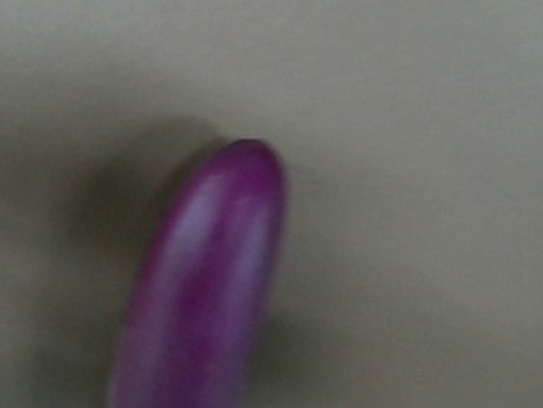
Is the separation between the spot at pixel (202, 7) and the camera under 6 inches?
Nope
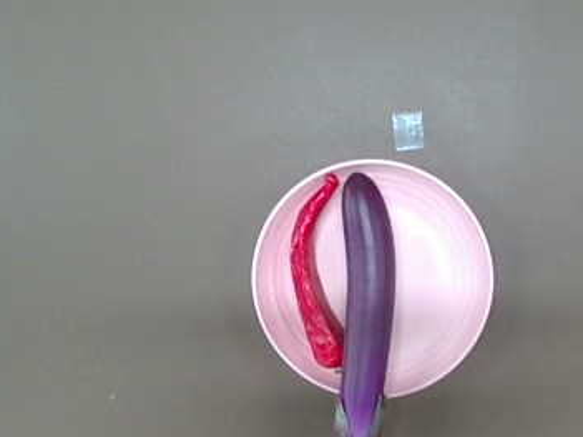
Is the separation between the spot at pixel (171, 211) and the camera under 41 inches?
Yep
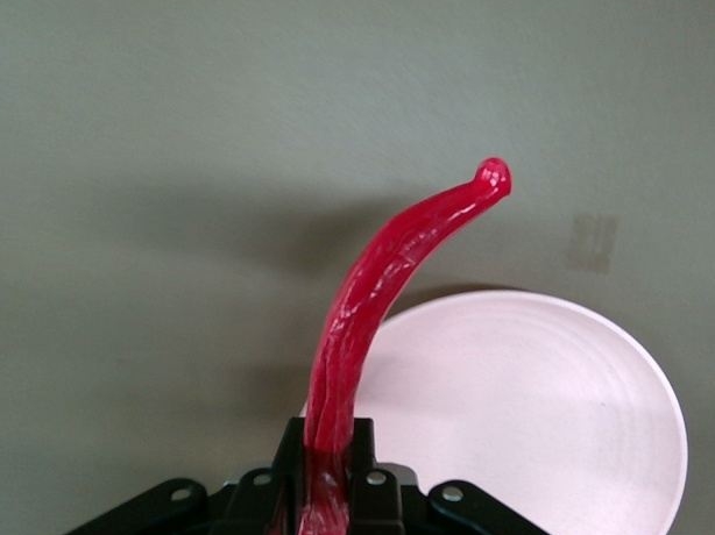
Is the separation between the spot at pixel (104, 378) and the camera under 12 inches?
Yep
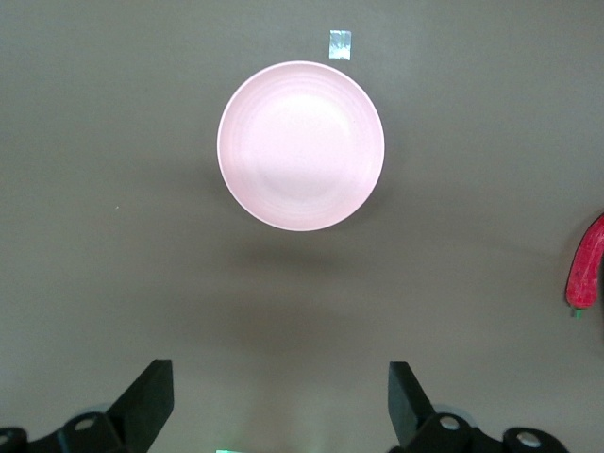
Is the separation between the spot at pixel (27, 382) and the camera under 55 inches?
Yep
